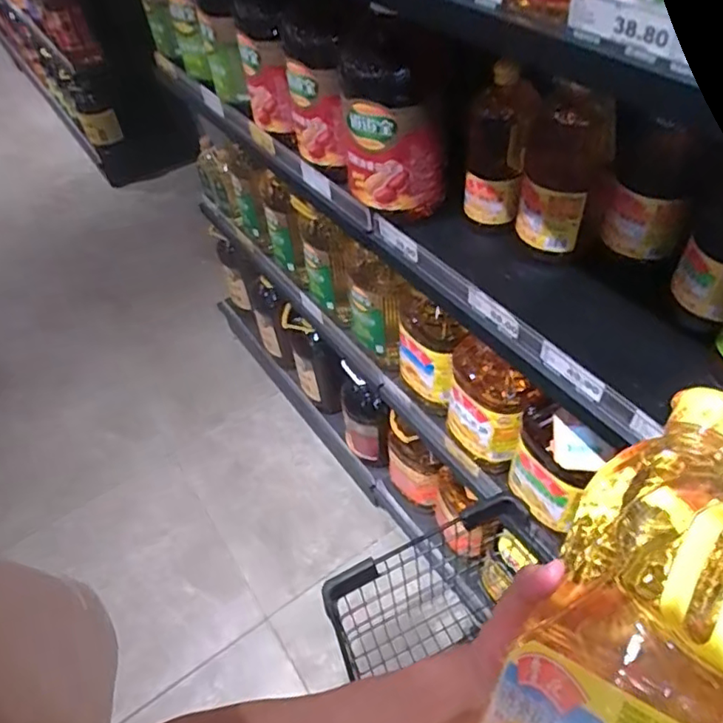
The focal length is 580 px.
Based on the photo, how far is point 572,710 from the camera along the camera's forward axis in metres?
0.283

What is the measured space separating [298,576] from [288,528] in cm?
13.6

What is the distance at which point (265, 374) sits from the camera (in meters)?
1.809

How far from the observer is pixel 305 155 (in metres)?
0.981

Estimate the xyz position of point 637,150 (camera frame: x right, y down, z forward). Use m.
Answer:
(0.331, -0.253, 0.698)

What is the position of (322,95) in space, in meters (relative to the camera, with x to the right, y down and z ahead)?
(-0.056, -0.385, 0.843)

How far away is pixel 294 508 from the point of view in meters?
1.621

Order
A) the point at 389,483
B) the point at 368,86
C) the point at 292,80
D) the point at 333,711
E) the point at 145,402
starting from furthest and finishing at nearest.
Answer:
the point at 145,402 > the point at 389,483 > the point at 292,80 > the point at 368,86 > the point at 333,711

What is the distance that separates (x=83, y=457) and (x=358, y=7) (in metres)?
1.505

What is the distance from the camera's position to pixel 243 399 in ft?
5.880

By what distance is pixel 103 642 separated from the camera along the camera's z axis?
1.027ft

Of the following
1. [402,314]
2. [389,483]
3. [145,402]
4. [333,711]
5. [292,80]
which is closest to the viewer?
[333,711]

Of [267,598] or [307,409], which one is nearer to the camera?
[267,598]

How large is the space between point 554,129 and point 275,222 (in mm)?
687

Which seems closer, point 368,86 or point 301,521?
point 368,86

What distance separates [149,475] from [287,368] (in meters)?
0.506

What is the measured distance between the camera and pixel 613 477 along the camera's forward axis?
13.54 inches

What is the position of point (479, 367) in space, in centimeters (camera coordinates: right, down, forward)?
(18.9, 0.9, 93.2)

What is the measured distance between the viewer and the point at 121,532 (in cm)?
155.8

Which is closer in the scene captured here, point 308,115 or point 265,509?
point 308,115

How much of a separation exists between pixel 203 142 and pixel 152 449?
885 millimetres

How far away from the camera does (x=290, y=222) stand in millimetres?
1215

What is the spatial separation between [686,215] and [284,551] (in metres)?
1.244
